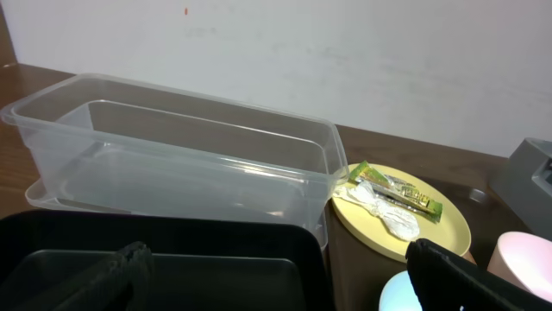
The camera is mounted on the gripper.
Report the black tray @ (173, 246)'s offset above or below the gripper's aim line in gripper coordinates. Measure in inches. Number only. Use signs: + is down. 5
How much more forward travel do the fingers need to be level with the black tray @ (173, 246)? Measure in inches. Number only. 5
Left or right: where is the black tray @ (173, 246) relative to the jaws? left
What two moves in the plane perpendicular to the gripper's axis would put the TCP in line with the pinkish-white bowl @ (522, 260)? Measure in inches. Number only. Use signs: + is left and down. -11, 7
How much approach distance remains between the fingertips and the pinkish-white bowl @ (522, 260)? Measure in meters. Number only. 0.17
